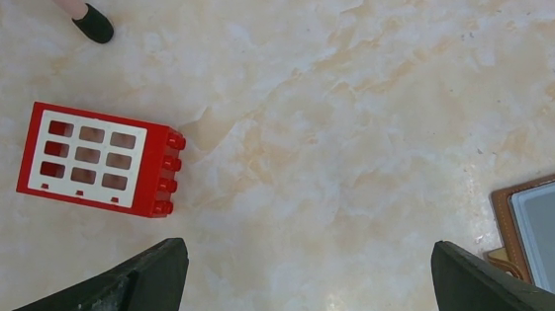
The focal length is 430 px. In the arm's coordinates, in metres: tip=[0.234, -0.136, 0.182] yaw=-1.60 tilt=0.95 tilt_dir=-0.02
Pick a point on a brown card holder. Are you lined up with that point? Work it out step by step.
Brown card holder: pixel (507, 257)
Going straight down, the gripper lands at: (307, 241)
Offset right in the image ≈ 0.146 m
Offset up in the image ≈ -0.011 m
Image right, in the arm's axes = (cos(yaw), sin(yaw)) = (cos(-1.60), sin(-1.60)) = (-0.029, -1.000)
Image up, in the arm's axes = (-sin(yaw), cos(yaw)) = (1.000, -0.029)
Move = offset right * image right + offset up * image up = 0.146 * (-0.029, -1.000) + (-0.011) * (1.000, -0.029) = (-0.015, -0.146) m
New position = tip + move = (0.234, -0.136) + (-0.015, -0.146) = (0.219, -0.282) m
Length of the move = sqrt((-0.015)^2 + (-0.146)^2) = 0.147 m
Lined up (within 0.02 m)? 0.147 >= 0.02, so no
